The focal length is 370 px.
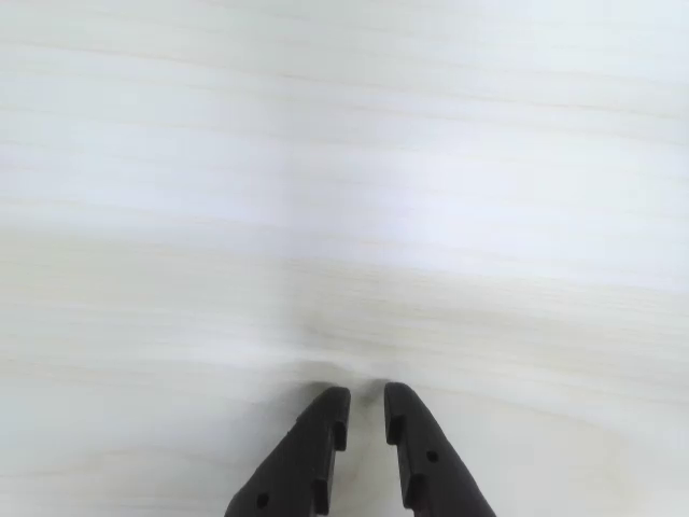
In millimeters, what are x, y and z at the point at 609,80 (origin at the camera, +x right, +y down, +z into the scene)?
(101, -69, 126)

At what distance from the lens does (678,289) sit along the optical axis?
12.8 cm

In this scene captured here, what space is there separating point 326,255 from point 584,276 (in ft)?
0.289

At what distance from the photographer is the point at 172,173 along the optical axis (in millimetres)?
129

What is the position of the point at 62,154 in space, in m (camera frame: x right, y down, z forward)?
(-0.086, -0.044, 0.129)

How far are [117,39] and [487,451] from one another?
0.191 m

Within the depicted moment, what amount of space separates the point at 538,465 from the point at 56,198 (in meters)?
0.191

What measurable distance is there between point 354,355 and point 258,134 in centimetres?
8.3

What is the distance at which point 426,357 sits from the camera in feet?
0.426

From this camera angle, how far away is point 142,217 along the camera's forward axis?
129mm

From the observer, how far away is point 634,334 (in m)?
0.128

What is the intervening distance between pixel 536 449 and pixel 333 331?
8.2 cm

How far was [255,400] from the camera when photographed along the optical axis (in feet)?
0.427

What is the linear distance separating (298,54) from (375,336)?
3.93 inches

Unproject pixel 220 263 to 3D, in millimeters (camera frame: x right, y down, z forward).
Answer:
(-33, -7, 130)

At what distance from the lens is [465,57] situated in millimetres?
127

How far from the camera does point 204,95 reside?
0.128 meters

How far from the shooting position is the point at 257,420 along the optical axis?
130 millimetres
